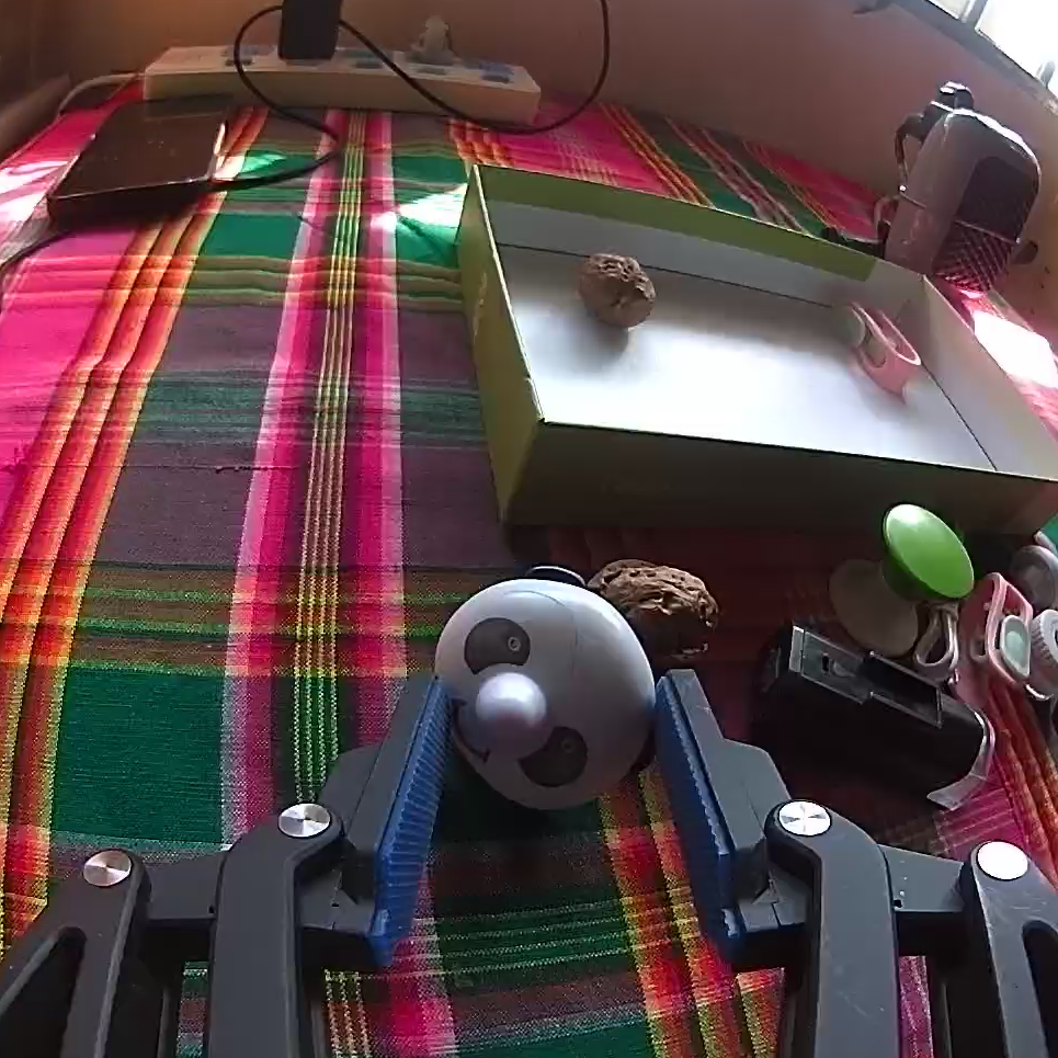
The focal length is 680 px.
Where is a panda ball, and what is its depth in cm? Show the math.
Pixel: (545, 692)
Edge pixels: (498, 583), (596, 797)
Apparent size = √((596 − 498)² + (797 − 583)²) = 235 px
Physical size ≈ 4.5 cm
Depth = focal length × physical size ÷ apparent size = 680 × 4.5 ÷ 235 = 13.0 cm
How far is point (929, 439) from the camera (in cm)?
26.2
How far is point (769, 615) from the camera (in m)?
0.17
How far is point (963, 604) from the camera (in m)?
0.20
